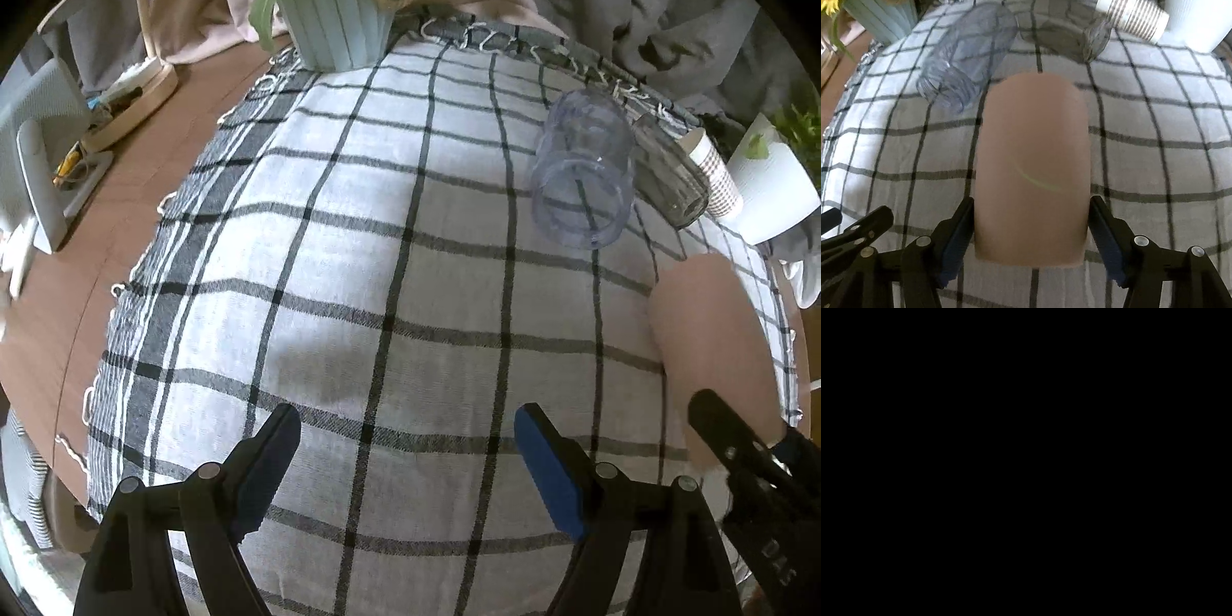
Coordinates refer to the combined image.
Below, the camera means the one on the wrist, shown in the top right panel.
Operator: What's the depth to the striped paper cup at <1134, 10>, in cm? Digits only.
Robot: 20.0
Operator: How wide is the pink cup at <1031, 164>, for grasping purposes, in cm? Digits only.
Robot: 6.1
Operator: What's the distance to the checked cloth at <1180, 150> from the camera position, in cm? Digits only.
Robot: 16.4
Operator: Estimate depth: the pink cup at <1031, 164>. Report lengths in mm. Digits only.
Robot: 95
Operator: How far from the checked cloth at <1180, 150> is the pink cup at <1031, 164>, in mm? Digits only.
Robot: 161
